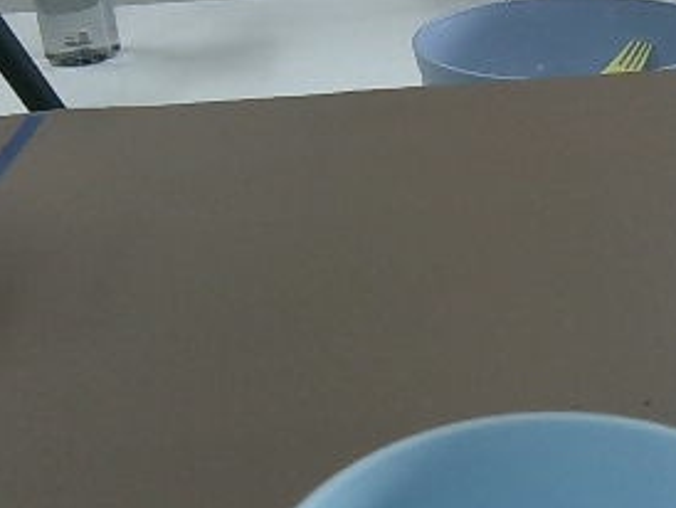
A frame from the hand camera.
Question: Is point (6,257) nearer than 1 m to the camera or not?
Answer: yes

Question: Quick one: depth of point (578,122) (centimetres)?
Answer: Depth: 55.5 cm.

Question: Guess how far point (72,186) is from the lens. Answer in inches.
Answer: Maybe 21.1 in.

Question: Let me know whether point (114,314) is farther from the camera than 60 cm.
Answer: no

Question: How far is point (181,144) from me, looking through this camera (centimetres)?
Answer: The camera is 57.5 cm from point (181,144).

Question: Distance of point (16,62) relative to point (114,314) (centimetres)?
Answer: Roughly 46.2 cm.

